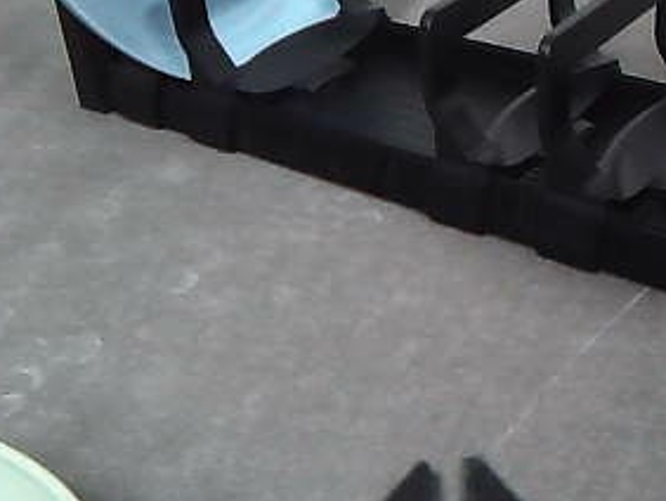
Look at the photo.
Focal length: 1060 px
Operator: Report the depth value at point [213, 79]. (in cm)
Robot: That's 44.8 centimeters.
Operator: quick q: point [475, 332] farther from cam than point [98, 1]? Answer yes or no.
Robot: No
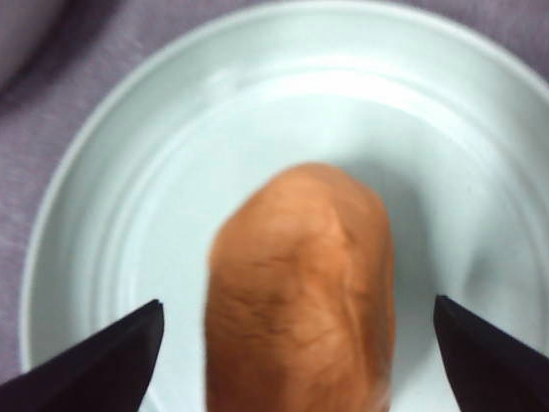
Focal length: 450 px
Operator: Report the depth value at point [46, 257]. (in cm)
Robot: That's 17.5 centimeters.
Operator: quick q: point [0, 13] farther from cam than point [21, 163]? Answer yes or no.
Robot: No
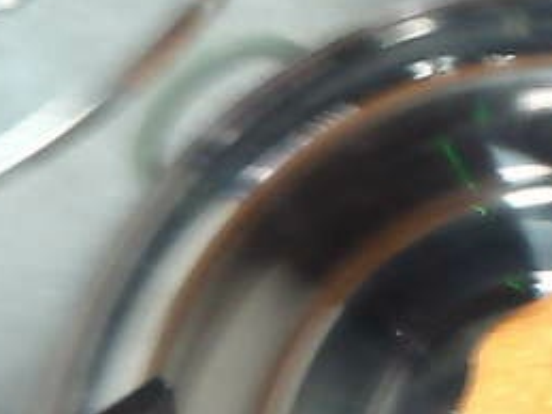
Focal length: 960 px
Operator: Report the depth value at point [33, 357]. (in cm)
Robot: That's 43.0 centimeters.
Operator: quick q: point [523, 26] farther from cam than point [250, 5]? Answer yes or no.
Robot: No
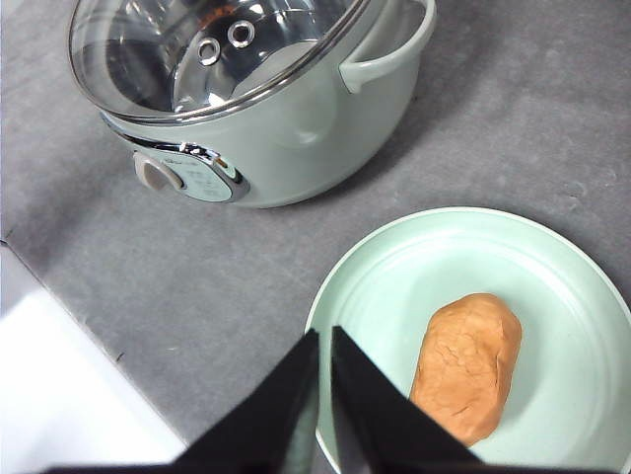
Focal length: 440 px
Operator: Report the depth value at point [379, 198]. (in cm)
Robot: That's 35.9 centimeters.
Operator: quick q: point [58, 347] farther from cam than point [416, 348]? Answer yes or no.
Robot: Yes
